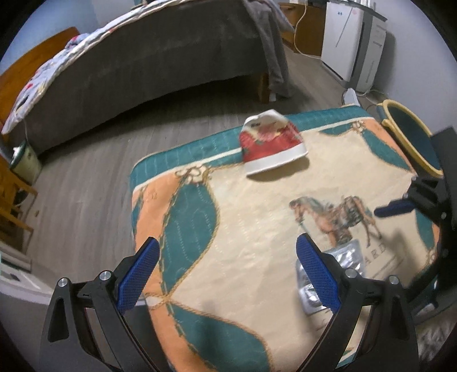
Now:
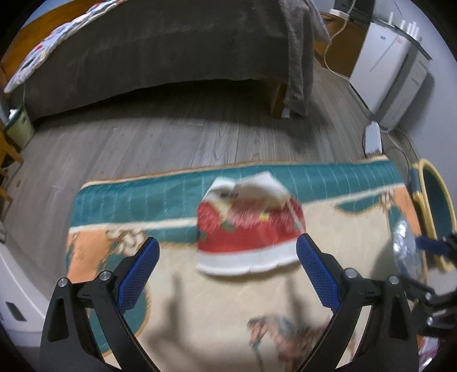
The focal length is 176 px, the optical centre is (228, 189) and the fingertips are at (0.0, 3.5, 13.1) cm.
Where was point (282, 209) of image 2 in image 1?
[286, 128]
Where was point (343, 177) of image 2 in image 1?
[321, 116]
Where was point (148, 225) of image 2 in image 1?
[206, 160]
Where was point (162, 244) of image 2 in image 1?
[219, 167]
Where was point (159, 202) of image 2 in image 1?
[210, 146]
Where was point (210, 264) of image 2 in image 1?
[254, 168]
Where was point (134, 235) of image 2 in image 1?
[198, 168]
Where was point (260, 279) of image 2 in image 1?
[287, 175]
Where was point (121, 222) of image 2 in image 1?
[186, 164]
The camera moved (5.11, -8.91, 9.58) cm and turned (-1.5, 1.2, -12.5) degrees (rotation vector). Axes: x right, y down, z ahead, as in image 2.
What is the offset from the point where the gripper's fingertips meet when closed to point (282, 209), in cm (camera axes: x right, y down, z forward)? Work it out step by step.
In image 1: (286, 128)
Lens distortion: too large to triangulate
Depth by eye ≈ 13.5 cm
Right of the camera ≈ 4.3 cm
Down from the camera ≈ 1.6 cm
From the fingertips = (right, down, depth) - fingertips = (4.3, 1.6, 13.5) - (0.0, 3.5, 13.1) = (4.3, -1.9, 0.4) cm
Would closing now pinch that exact spot? maybe
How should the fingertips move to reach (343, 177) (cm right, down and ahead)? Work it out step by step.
In image 1: (321, 116)
Lens distortion: too large to triangulate
Depth by eye ≈ 18.3 cm
Right of the camera ≈ 14.1 cm
Down from the camera ≈ -1.4 cm
From the fingertips = (right, down, depth) - fingertips = (14.1, -1.4, 18.3) - (0.0, 3.5, 13.1) = (14.1, -4.9, 5.2) cm
Would closing now pinch that exact spot? no
